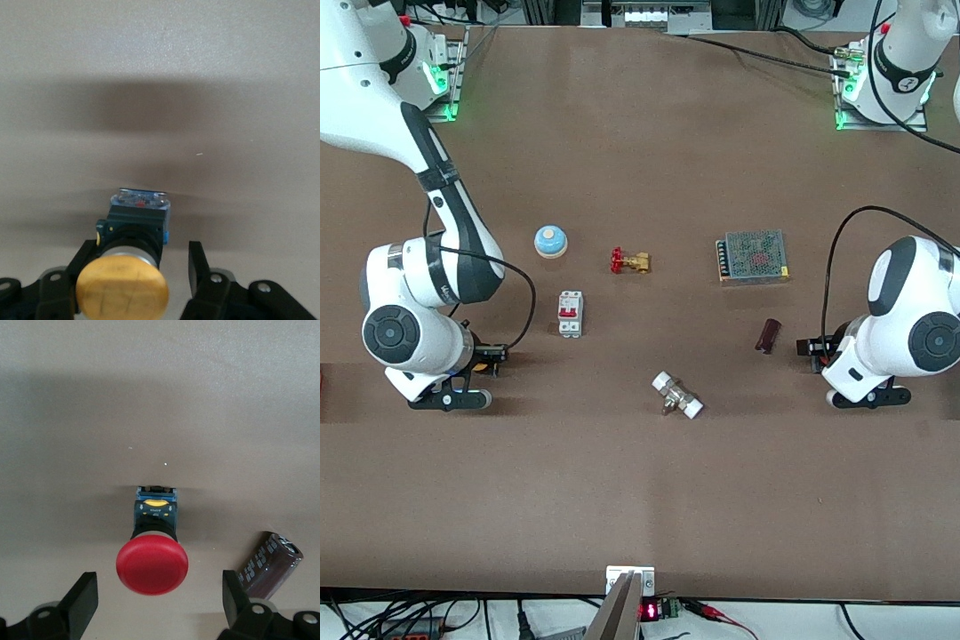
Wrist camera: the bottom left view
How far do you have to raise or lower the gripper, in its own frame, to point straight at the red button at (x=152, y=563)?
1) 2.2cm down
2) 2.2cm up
2) 2.2cm up
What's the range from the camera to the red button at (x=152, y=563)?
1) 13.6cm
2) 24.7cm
1) 13.6cm
